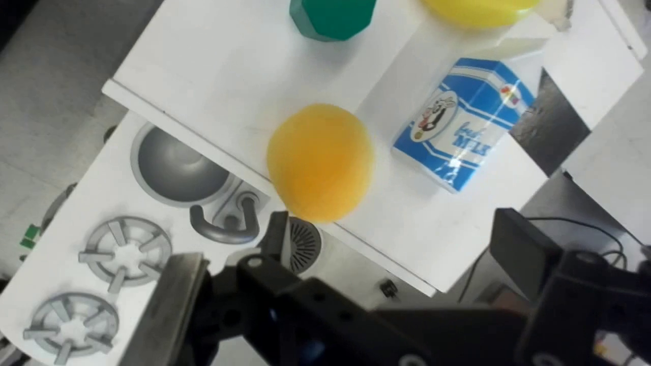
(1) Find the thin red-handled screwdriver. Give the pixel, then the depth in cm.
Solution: The camera can't see the thin red-handled screwdriver from here.
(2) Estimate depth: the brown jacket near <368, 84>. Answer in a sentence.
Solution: I don't see a brown jacket.
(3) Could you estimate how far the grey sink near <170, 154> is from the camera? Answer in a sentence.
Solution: The distance between the camera and the grey sink near <170, 154> comes out to 63.0 centimeters.
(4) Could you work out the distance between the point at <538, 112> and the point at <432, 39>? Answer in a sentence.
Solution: The real-world distance between the point at <538, 112> and the point at <432, 39> is approximately 10.4 centimeters.
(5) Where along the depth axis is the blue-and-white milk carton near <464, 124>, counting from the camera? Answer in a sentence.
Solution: From where the picture was taken, the blue-and-white milk carton near <464, 124> is about 22.1 centimeters away.
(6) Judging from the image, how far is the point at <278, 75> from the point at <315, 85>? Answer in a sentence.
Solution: Going straight from the point at <278, 75> to the point at <315, 85> covers 2.4 centimeters.
